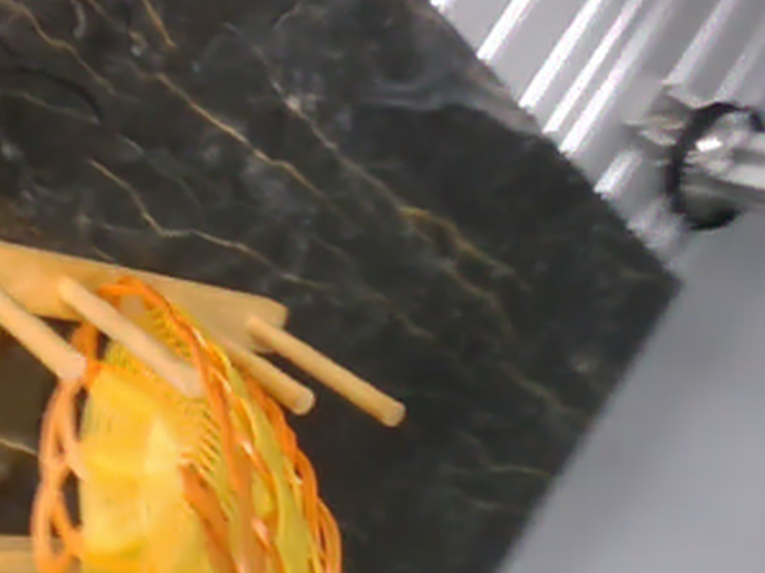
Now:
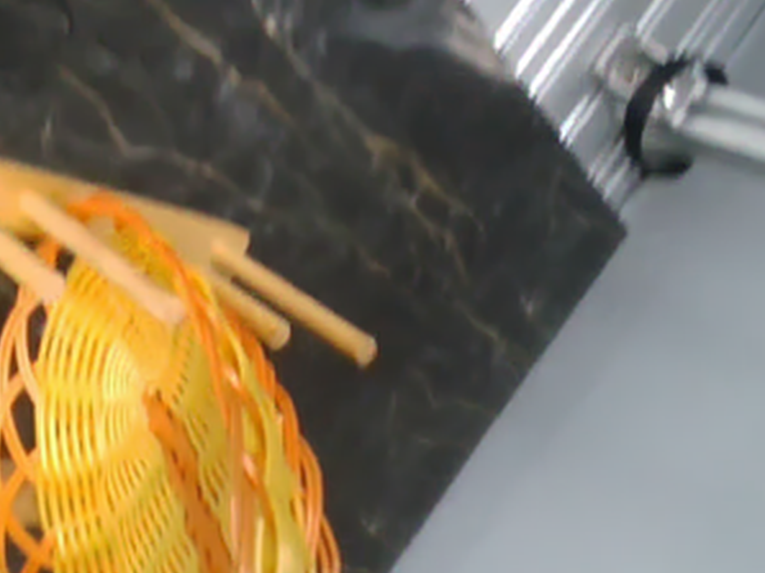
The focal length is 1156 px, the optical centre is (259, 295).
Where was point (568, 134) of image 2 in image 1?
[611, 190]
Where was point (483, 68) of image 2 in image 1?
[512, 130]
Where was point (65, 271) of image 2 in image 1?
[103, 351]
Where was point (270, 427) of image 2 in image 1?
[285, 491]
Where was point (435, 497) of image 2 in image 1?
[499, 559]
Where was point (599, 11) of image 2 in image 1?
[632, 64]
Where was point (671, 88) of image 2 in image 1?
[709, 136]
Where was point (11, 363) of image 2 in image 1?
[56, 442]
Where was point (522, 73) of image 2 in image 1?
[554, 132]
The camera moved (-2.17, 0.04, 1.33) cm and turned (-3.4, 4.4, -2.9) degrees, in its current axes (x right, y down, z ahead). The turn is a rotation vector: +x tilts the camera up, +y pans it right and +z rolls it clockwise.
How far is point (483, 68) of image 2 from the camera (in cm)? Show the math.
Match in image 1: (512, 130)
Lens distortion: small
With the camera's turn undone = (512, 130) rotated by (3.4, -4.4, 2.9) degrees = (432, 73)
Parallax in x = 432 - 483 = -51 px
Pixels from centre = 432 - 259 = 173 px
Depth = (focal length · move right - pixels from centre · move ahead) / parallax = (1156 · (-2.17) - 173 · 1.33) / (-51) = (-2508.52 - 230.09) / (-51) = -2738.61 / (-51) = 53.7 cm
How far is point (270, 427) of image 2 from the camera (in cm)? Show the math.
Match in image 1: (285, 491)
Lens distortion: small
With the camera's turn undone = (285, 491) rotated by (3.4, -4.4, 2.9) degrees = (188, 420)
Parallax in x = 188 - 270 = -82 px
Pixels from centre = 188 - 259 = -71 px
Depth = (focal length · move right - pixels from centre · move ahead) / parallax = (1156 · (-2.17) - (-71) · 1.33) / (-82) = (-2508.52 - (-94.43)) / (-82) = -2414.09 / (-82) = 29.4 cm
